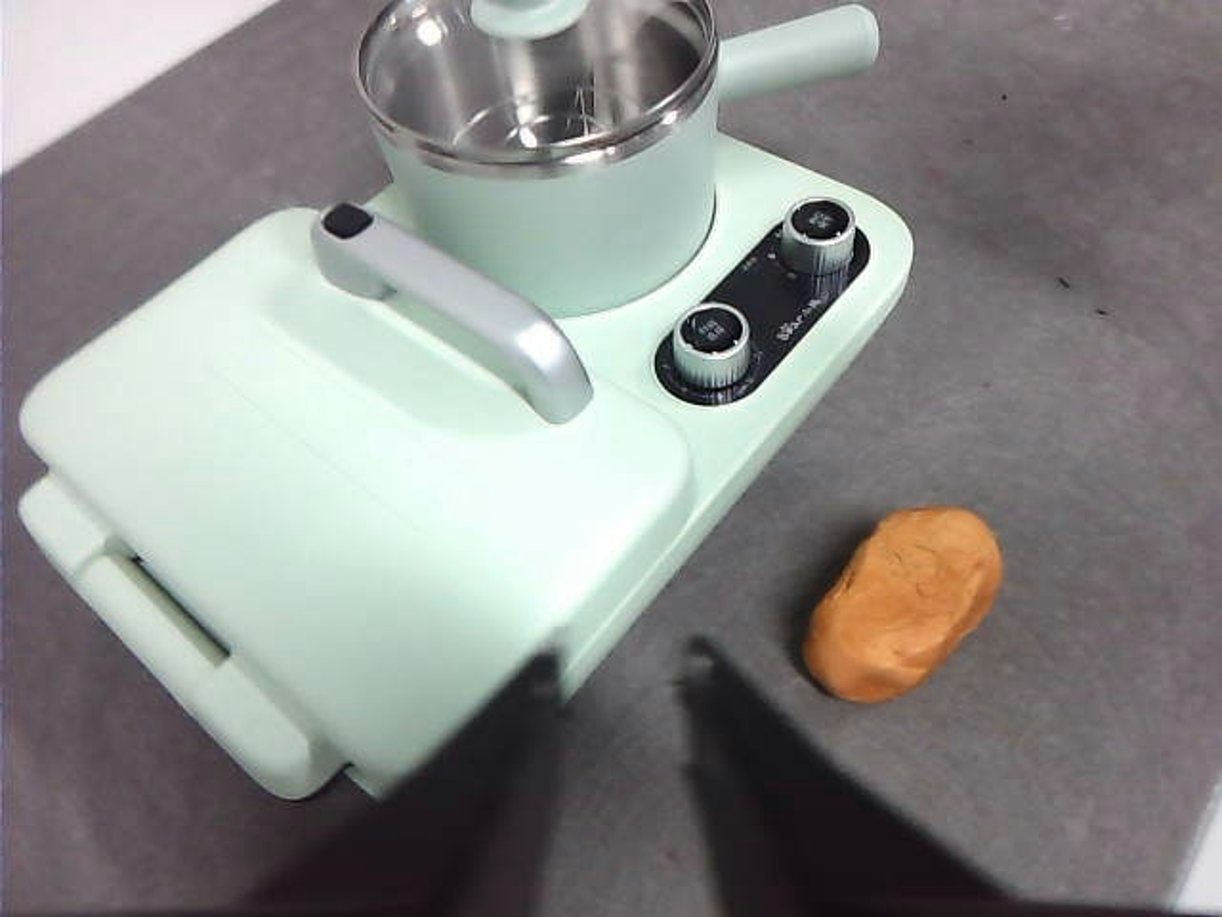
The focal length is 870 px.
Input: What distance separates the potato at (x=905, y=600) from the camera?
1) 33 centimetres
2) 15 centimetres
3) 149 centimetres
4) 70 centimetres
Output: 1) 33 centimetres
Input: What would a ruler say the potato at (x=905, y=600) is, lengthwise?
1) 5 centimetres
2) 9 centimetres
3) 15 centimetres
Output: 2) 9 centimetres
